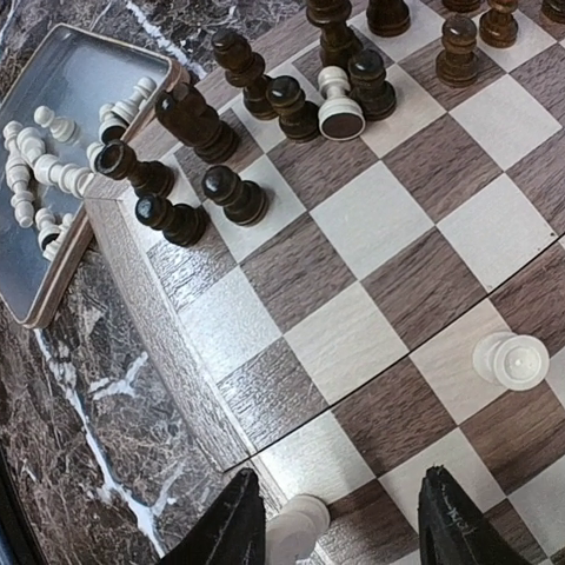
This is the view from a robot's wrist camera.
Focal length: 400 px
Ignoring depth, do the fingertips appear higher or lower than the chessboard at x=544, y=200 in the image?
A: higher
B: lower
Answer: B
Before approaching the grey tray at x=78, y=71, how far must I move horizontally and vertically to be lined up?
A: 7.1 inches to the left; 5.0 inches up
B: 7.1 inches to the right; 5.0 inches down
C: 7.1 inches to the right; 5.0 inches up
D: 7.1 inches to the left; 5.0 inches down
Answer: A
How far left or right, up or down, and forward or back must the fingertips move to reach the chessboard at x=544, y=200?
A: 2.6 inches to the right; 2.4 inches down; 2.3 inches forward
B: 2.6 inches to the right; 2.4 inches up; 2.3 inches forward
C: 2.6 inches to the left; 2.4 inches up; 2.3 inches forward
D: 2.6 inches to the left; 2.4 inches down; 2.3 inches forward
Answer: B
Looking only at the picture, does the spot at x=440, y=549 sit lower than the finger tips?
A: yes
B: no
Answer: A
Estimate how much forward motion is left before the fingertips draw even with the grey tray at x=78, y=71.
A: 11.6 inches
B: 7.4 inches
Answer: B
